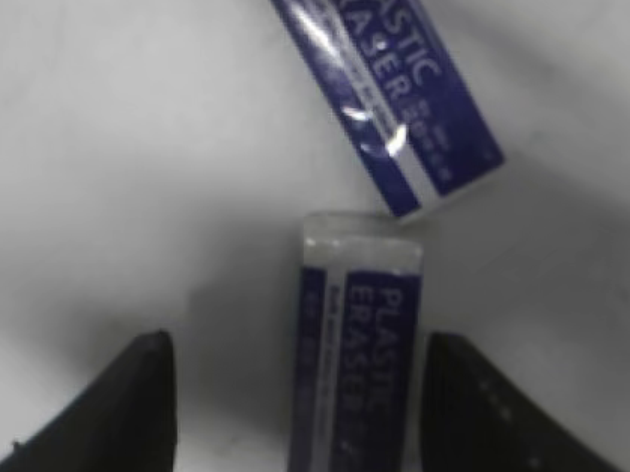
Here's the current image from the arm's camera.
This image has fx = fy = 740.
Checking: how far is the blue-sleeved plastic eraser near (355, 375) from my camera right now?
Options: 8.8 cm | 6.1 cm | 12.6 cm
12.6 cm
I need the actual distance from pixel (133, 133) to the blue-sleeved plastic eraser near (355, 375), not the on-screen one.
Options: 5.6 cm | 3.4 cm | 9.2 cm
5.6 cm
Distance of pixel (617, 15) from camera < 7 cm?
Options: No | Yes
No
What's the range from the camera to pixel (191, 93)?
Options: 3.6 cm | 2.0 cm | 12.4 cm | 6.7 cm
12.4 cm
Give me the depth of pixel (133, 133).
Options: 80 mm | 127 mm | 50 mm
127 mm
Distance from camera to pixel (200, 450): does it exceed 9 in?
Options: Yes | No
No
